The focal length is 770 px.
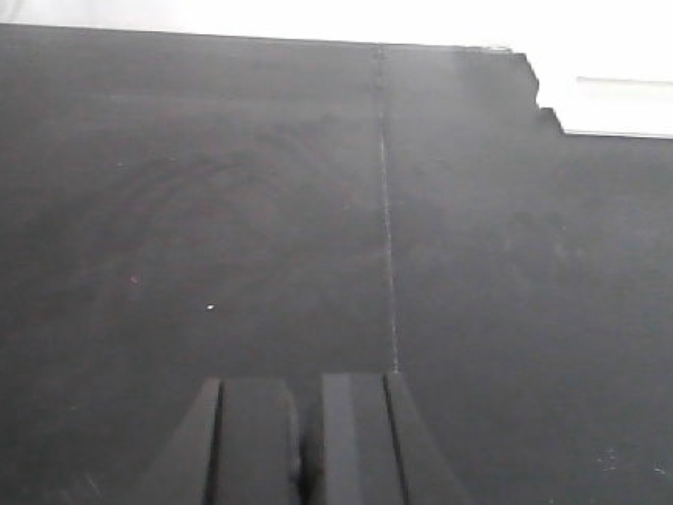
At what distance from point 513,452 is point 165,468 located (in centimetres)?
25.5

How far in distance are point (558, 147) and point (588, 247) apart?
0.450 ft

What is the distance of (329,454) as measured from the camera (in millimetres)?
93

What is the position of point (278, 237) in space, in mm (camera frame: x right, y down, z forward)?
(-34, -9, 449)

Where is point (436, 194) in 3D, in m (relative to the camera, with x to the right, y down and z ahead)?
(0.065, -0.038, 0.504)

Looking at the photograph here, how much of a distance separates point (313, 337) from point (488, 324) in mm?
89

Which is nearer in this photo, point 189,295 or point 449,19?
point 189,295

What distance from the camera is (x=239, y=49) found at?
0.724 metres

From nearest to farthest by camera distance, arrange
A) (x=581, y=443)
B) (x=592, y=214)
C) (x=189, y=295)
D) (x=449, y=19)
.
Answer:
(x=581, y=443) < (x=189, y=295) < (x=592, y=214) < (x=449, y=19)

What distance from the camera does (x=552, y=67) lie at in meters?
0.608

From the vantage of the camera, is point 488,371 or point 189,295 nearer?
point 488,371

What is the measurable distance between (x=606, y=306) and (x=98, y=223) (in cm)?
28.9

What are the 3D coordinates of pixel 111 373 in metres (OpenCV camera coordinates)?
(-0.102, 0.055, 0.346)

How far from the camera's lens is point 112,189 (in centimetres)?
48.7

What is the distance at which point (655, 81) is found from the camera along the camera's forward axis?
543mm

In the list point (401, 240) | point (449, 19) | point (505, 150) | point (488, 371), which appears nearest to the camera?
point (488, 371)

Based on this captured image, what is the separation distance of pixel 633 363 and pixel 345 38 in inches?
19.24

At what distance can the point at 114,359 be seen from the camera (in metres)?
0.354

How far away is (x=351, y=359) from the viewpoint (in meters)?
0.364

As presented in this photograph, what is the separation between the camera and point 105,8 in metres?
0.752

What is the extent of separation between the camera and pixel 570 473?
31.5 cm

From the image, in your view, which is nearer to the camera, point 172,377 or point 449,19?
point 172,377

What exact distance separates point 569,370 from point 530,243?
0.360 ft
